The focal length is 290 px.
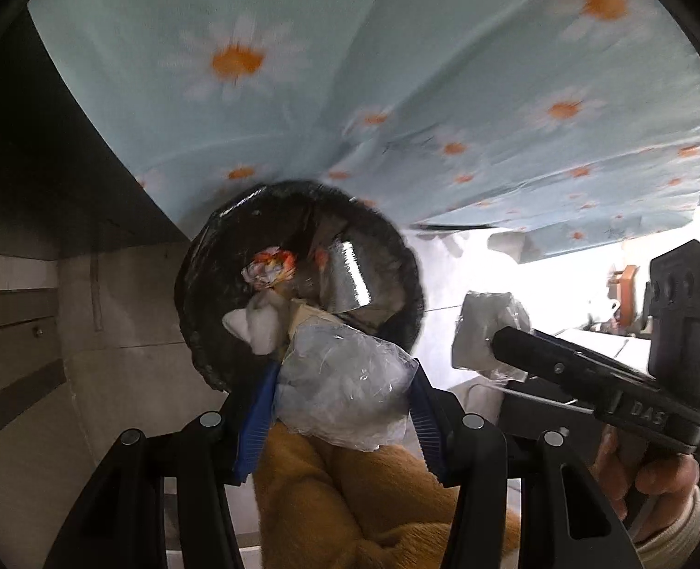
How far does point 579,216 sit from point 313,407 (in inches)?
22.82

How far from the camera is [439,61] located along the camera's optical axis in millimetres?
100

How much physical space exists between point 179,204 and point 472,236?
106.4cm

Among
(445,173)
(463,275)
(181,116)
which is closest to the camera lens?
(181,116)

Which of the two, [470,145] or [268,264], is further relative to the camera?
[268,264]

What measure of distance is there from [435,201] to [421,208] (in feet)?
0.12

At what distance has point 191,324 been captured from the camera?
224 mm

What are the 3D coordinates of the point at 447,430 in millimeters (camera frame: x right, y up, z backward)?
(28, -42, -71)

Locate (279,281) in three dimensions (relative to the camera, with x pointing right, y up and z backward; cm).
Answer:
(-8.8, 0.4, -34.9)

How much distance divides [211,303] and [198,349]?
60 millimetres

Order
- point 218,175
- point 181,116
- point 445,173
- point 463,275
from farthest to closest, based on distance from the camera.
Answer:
1. point 463,275
2. point 445,173
3. point 218,175
4. point 181,116

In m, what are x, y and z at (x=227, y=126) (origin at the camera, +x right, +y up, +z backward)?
(-0.073, 0.096, -0.143)

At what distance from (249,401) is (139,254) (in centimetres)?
76.0

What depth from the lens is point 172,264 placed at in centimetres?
65.3

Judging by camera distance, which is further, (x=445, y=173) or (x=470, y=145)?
(x=445, y=173)

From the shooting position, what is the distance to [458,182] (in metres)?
0.28

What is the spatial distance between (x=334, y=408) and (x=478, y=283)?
1.12 m

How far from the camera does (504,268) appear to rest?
114.1 centimetres

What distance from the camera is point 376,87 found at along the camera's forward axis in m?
0.13

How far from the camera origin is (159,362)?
0.64m

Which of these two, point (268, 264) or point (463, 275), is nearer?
point (268, 264)

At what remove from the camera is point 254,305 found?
33.5 cm

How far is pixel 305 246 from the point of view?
36.4 cm
